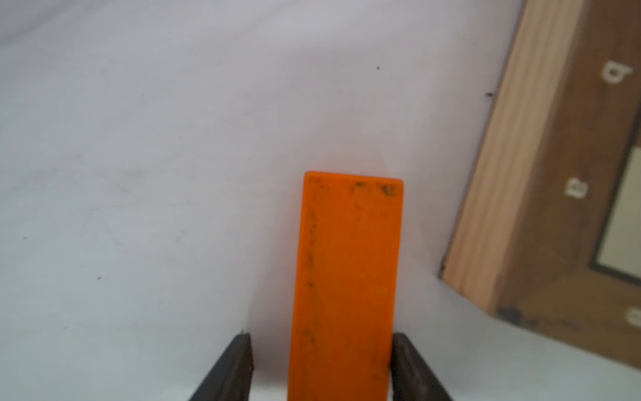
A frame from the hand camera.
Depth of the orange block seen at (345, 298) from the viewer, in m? 0.083 meters, roughly.
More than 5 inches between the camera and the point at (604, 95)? no
